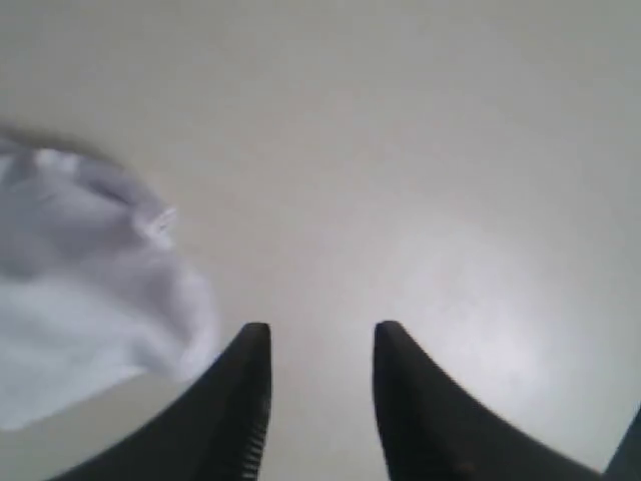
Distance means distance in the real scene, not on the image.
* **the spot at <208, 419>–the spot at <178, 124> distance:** 19 centimeters
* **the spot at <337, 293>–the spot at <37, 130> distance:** 18 centimeters
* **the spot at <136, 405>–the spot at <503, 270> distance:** 26 centimeters
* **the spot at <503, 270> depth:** 37 centimeters
